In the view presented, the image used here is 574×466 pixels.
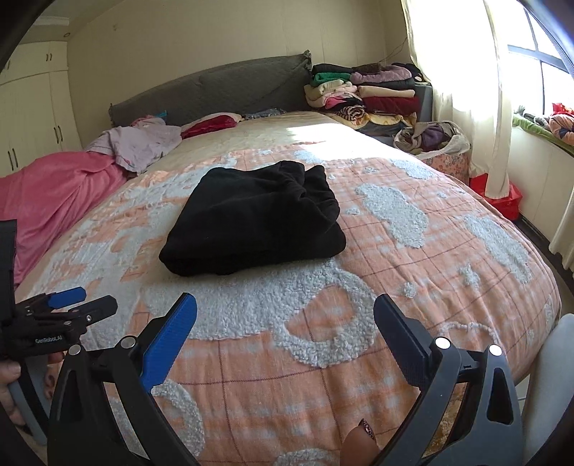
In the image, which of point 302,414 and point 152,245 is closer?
point 302,414

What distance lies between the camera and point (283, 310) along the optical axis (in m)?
0.194

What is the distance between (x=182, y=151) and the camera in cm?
99.4

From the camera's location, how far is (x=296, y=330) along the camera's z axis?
178 mm

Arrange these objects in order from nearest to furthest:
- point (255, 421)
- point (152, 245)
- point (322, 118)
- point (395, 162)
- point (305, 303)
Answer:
point (255, 421) < point (305, 303) < point (152, 245) < point (395, 162) < point (322, 118)

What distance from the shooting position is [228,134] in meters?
1.142

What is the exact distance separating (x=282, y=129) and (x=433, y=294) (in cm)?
103.6

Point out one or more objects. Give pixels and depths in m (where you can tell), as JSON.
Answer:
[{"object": "wide bed", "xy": [448, 251], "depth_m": 0.219}, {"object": "grey padded headboard", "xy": [222, 85], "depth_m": 1.673}, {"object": "window", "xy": [549, 64]}]

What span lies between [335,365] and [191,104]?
2.267 m

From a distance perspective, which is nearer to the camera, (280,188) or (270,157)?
(280,188)

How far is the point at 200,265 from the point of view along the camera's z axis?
230 mm

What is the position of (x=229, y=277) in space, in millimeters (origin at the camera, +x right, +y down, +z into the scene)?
(-61, 46, 230)

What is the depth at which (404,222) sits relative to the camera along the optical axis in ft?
0.883

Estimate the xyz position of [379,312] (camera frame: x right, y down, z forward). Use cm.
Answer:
(4.8, 3.9, 10.0)

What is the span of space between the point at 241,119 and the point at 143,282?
172.0 cm

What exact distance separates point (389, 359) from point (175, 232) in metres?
0.248

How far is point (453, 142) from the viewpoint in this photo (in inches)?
39.55

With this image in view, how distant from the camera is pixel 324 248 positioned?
231 millimetres
